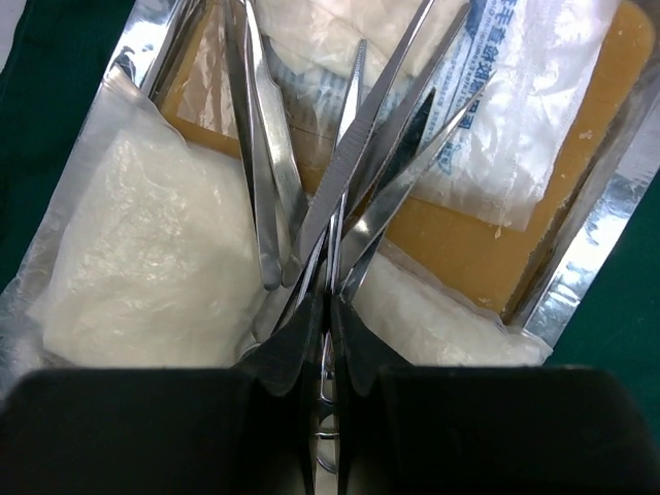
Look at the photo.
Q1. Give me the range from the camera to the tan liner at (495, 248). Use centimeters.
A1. 15.7

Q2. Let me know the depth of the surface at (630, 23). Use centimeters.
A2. 14.7

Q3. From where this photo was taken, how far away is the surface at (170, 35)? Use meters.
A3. 0.141

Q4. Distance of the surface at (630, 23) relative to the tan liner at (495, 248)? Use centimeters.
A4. 9.4

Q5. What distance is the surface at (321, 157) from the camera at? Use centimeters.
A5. 14.8

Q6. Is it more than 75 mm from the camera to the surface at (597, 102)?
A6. Yep

